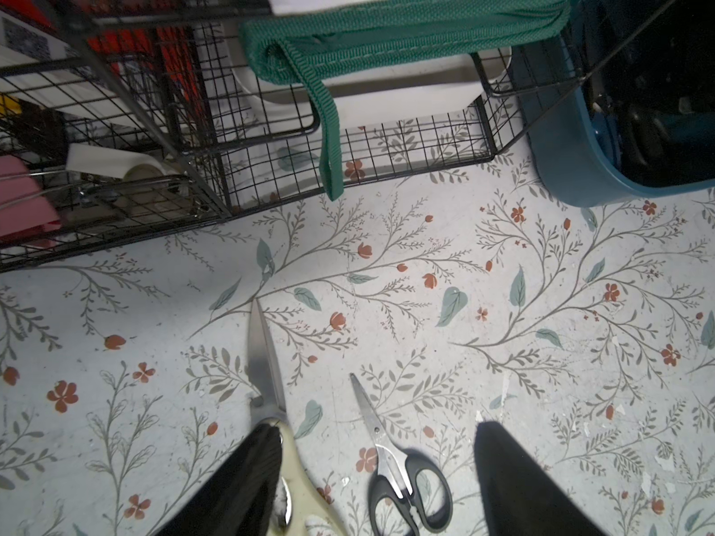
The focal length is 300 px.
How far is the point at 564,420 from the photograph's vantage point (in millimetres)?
233

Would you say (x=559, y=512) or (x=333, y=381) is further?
(x=333, y=381)

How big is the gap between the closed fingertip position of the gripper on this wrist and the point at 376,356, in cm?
12.8

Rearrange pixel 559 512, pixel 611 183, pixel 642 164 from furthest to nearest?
pixel 642 164 > pixel 611 183 > pixel 559 512

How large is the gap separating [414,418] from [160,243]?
21.4 centimetres

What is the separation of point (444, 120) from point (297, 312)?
19.0 centimetres

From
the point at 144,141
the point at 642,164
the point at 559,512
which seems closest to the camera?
the point at 559,512

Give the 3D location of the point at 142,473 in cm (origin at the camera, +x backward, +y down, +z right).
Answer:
(-19.7, 12.1, -13.5)

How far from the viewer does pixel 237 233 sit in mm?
222

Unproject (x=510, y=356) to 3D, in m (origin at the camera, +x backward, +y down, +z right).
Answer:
(-0.234, 0.066, 0.123)

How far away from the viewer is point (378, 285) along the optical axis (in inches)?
9.02

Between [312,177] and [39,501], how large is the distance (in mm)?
252

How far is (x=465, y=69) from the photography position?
18.9 cm

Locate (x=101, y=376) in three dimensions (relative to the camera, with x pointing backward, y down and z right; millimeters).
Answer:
(-201, 65, -162)

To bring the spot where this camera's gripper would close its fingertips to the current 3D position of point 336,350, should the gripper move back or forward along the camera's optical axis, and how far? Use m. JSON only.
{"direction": "forward", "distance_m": 0.124}

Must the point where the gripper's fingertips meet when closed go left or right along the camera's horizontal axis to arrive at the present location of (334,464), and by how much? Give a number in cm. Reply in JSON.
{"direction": "left", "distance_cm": 2.1}

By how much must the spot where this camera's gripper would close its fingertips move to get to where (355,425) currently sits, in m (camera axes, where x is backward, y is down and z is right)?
(-0.120, 0.054, -0.006)

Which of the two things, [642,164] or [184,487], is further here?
[642,164]

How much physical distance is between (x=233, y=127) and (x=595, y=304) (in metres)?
0.322

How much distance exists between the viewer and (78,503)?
0.191 m

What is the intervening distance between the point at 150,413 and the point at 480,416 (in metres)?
0.229

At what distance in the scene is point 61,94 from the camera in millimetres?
159

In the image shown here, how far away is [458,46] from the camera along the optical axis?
0.491ft

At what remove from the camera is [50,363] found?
0.652ft

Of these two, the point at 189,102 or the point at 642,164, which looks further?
the point at 642,164

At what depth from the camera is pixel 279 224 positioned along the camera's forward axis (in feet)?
0.740

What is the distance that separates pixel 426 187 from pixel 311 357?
0.153 metres
